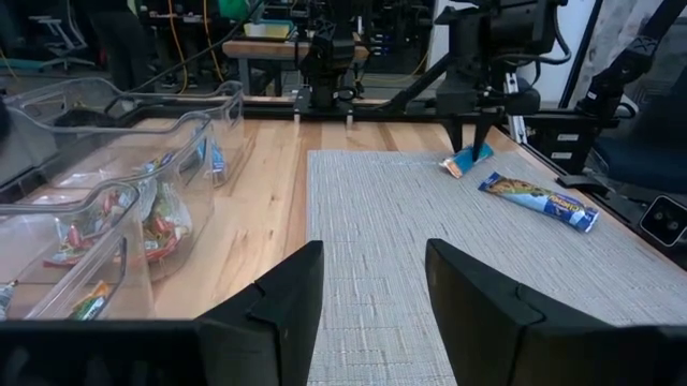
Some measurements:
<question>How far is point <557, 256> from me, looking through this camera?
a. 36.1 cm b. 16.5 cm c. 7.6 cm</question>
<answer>a</answer>
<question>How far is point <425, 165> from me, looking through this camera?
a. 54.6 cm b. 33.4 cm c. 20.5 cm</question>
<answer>a</answer>
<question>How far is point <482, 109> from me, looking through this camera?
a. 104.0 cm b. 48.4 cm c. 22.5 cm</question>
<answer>b</answer>
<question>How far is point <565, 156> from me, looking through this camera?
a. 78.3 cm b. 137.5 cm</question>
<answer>a</answer>
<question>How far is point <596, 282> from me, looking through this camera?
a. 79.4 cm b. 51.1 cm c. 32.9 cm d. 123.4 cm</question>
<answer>c</answer>
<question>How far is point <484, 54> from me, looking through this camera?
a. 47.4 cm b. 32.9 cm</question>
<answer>a</answer>
